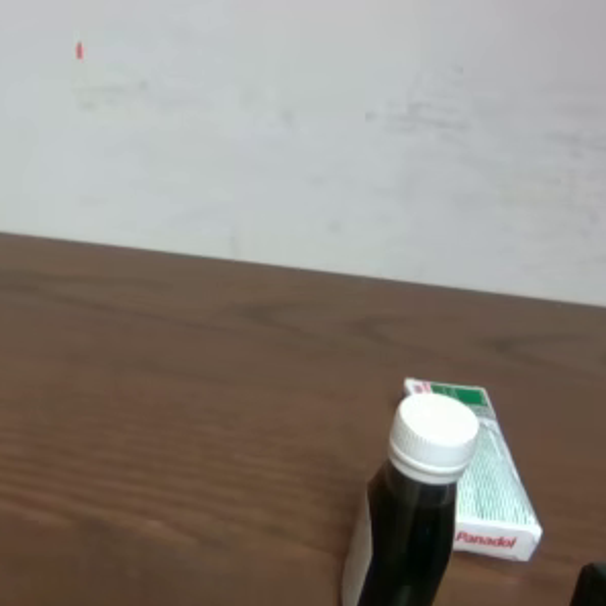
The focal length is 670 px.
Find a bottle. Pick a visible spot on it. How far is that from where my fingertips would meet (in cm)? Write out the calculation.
Where the fingertips would meet: at (233, 601), depth ≈ 9.5 cm
Bottle: at (400, 549), depth ≈ 25.0 cm
Ahead = object depth - fingertip depth = 25.0 - 9.5 = 15.5 cm
Right of the fingertips ≈ 6.1 cm
Down from the fingertips ≈ 3.5 cm
Distance = √(ahead² + right² + down²) = √(15.5² + 6.1² + 3.5²) = 17.0 cm
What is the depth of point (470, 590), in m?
0.32
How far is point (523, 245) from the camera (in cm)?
58.5
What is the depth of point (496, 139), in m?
0.54
